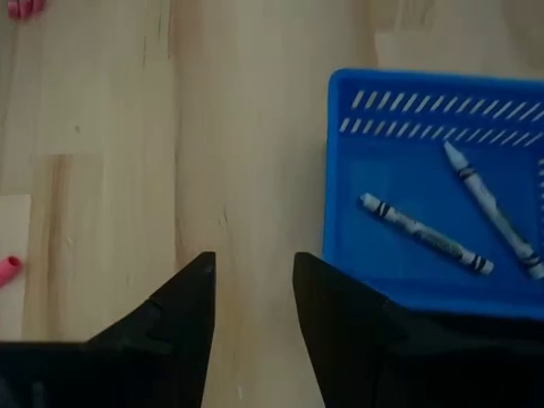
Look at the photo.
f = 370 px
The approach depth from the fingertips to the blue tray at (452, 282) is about 0.087 m.
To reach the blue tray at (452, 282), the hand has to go right.
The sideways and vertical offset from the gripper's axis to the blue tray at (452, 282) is 0.119 m right and 0.057 m down.
